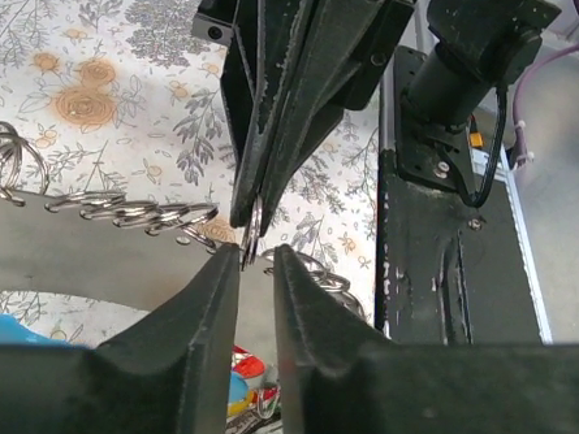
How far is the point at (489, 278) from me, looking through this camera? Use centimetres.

38.4 cm

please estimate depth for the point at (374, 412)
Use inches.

1.4 in

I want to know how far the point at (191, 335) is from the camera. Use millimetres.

82 mm

